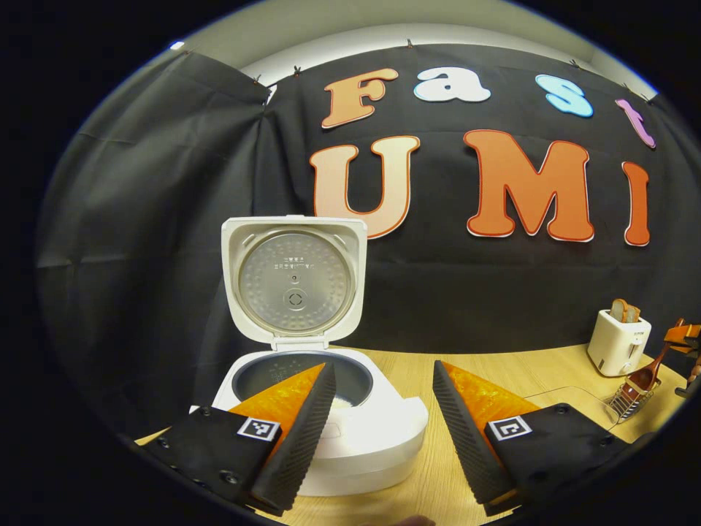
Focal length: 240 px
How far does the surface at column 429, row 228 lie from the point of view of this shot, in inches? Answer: About 21.1 in
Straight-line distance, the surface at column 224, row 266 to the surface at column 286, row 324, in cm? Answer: About 16.1 cm
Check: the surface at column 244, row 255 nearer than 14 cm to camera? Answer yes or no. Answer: No
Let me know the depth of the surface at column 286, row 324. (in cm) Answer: About 40.4 cm
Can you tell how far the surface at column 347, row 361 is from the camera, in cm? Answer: About 37.0 cm
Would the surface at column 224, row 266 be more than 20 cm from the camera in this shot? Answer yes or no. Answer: Yes
